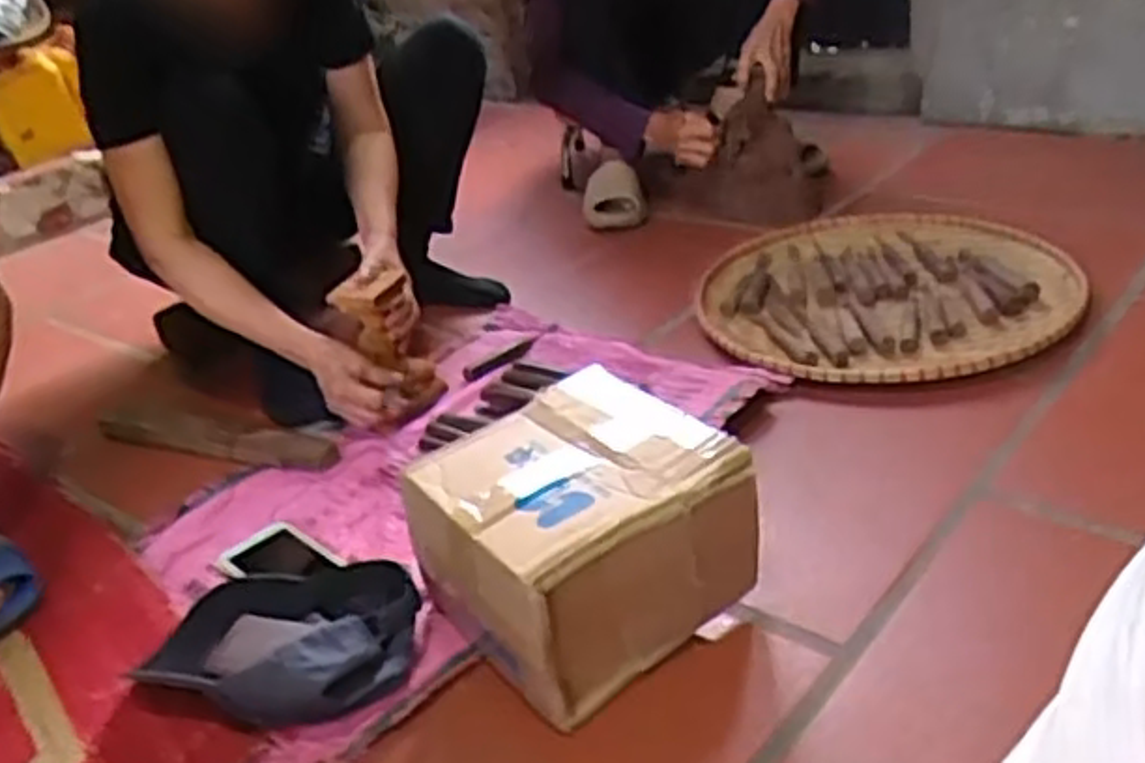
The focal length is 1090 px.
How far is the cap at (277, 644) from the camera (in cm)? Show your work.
Opposite edges: (131, 674), (415, 635)
Physical size ≈ 25.9 cm
Size in the image = sqrt((415 - 131)^2 + (674 - 635)^2) = 287 px
Depth = focal length * physical size / size in the image = 1090 * 25.9 / 287 = 98.4 cm
